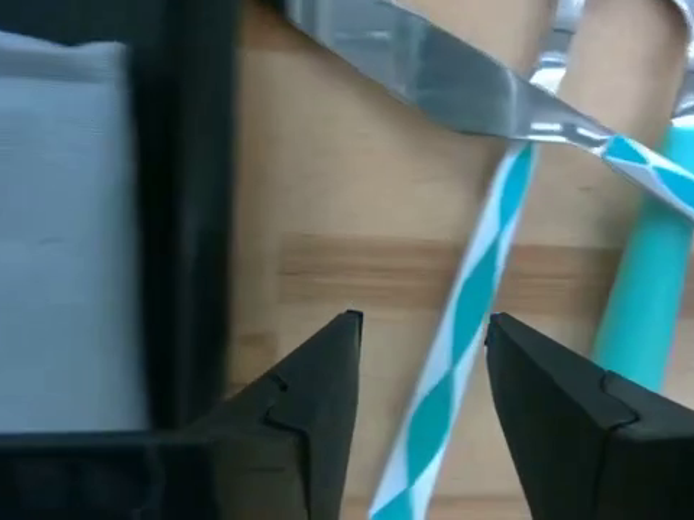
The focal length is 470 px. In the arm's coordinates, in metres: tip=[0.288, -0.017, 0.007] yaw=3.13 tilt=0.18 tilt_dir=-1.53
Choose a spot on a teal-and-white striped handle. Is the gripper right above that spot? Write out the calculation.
Teal-and-white striped handle: at (476, 295)
Going straight down, the gripper lands at: (427, 313)
Offset right in the picture ≈ 0.013 m
Offset up in the picture ≈ 0.007 m
Picture right, in the arm's axes = (cos(yaw), sin(yaw)) = (cos(3.13), sin(3.13)) = (-1.000, 0.012)
Picture up, in the arm's axes = (-sin(yaw), cos(yaw)) = (-0.012, -1.000)
Move = offset right · picture right + offset up · picture up = 0.013 · (-1.000, 0.012) + 0.007 · (-0.012, -1.000) = (-0.013, -0.007) m
Target = tip + move = (0.288, -0.017) + (-0.013, -0.007) = (0.275, -0.024) m
Distance to move = √((-0.013)² + (-0.007)²) = 0.015 m
Lined up (within 0.02 m)? 0.015 < 0.02, so yes
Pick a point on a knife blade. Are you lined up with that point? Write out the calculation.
Knife blade: at (407, 58)
Going straight down, the gripper lands at: (427, 313)
Offset right in the picture ≈ -0.006 m
Offset up in the picture ≈ 0.066 m
Picture right, in the arm's axes = (cos(yaw), sin(yaw)) = (cos(3.13), sin(3.13)) = (-1.000, 0.012)
Picture up, in the arm's axes = (-sin(yaw), cos(yaw)) = (-0.012, -1.000)
Move = offset right · picture right + offset up · picture up = -0.006 · (-1.000, 0.012) + 0.066 · (-0.012, -1.000) = (0.005, -0.066) m
Target = tip + move = (0.288, -0.017) + (0.005, -0.066) = (0.293, -0.083) m
Distance to move = √(0.005² + (-0.066)²) = 0.066 m
Lined up (within 0.02 m)? 0.066 ≥ 0.02, so no
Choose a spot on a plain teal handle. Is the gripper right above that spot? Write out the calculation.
Plain teal handle: at (647, 289)
Going straight down, the gripper lands at: (427, 313)
Offset right in the picture ≈ 0.051 m
Offset up in the picture ≈ 0.012 m
Picture right, in the arm's axes = (cos(yaw), sin(yaw)) = (cos(3.13), sin(3.13)) = (-1.000, 0.012)
Picture up, in the arm's axes = (-sin(yaw), cos(yaw)) = (-0.012, -1.000)
Move = offset right · picture right + offset up · picture up = 0.051 · (-1.000, 0.012) + 0.012 · (-0.012, -1.000) = (-0.051, -0.011) m
Target = tip + move = (0.288, -0.017) + (-0.051, -0.011) = (0.237, -0.028) m
Distance to move = √((-0.051)² + (-0.011)²) = 0.052 m
Lined up (within 0.02 m)? 0.052 ≥ 0.02, so no
